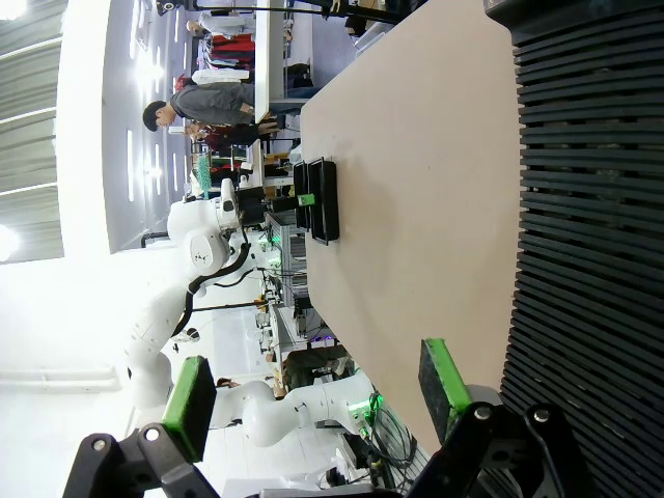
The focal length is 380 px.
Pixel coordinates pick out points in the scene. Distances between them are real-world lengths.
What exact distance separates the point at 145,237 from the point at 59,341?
1794 mm

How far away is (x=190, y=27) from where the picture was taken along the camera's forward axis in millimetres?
5273

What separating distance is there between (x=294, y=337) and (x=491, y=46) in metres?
3.059

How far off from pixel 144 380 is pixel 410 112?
0.910 meters

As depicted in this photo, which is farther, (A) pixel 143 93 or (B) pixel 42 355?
(A) pixel 143 93

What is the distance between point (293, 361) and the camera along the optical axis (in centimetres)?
304.7

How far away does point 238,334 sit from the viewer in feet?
9.088

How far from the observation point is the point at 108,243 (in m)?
3.723

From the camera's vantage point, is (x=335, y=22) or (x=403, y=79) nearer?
(x=403, y=79)

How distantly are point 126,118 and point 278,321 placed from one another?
11.830 feet

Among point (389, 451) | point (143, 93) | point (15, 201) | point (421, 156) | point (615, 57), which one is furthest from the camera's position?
point (143, 93)

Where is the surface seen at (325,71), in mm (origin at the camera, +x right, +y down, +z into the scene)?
(-79, -1839, 3411)

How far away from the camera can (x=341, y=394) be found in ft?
3.437

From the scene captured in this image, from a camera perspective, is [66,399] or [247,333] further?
[66,399]

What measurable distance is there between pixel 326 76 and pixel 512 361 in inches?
142.55

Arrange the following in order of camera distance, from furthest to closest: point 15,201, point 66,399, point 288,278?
point 66,399, point 15,201, point 288,278

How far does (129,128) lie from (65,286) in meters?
2.275

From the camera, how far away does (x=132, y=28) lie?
12.917 feet

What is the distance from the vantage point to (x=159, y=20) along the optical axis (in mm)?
4948

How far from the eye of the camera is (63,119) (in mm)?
3246

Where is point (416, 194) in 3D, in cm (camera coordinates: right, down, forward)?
(10.5, -7.9, 46.0)

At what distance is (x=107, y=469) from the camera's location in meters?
0.078

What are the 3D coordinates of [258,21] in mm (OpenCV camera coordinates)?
(-405, -1286, 1744)
